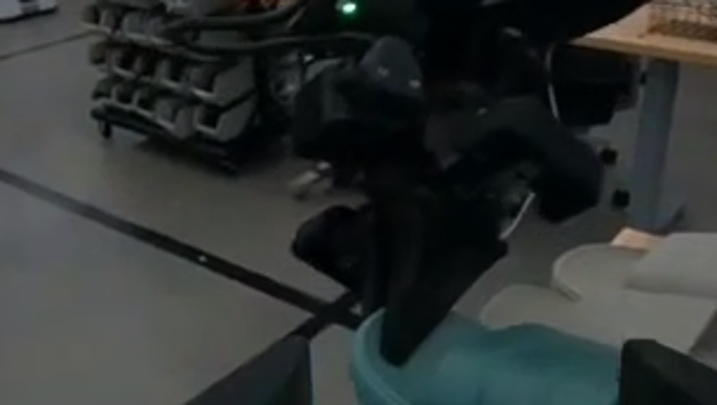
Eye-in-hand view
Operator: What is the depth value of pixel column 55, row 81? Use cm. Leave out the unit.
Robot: 425
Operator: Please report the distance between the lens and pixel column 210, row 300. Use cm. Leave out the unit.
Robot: 232
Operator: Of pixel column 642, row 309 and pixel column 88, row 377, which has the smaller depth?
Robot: pixel column 642, row 309
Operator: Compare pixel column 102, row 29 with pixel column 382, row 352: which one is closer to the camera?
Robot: pixel column 382, row 352
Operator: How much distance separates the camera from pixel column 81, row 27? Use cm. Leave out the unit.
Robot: 526
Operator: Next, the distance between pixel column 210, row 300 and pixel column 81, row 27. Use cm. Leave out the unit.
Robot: 357
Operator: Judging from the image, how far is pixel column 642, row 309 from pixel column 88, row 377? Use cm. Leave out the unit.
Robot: 187
